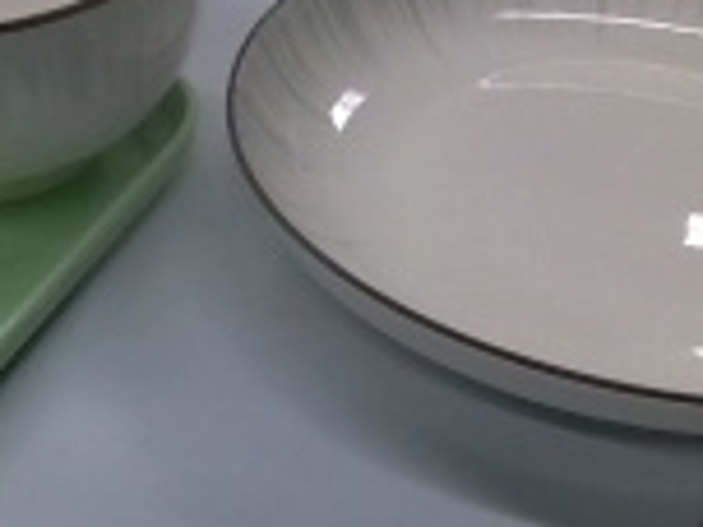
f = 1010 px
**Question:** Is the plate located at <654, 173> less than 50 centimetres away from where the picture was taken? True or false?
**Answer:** true

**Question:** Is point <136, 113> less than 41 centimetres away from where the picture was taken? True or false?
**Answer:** true

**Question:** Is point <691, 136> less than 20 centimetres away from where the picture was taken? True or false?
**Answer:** false

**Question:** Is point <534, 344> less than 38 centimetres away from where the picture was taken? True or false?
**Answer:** true

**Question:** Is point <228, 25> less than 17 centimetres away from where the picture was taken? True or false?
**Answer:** false

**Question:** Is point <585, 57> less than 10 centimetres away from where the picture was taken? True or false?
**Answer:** false

